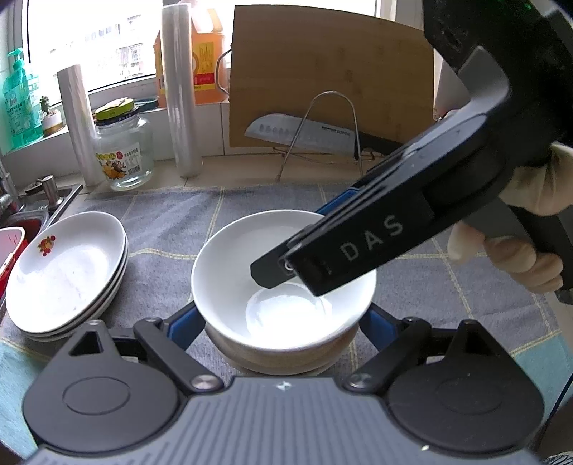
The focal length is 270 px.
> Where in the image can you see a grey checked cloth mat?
(x=172, y=229)
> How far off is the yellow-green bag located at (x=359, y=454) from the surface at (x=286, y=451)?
not in this picture
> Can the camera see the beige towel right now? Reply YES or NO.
NO
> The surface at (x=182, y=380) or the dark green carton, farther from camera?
not in view
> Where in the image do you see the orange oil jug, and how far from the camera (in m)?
(x=207, y=60), 0.375 metres
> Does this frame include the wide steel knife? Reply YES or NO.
YES
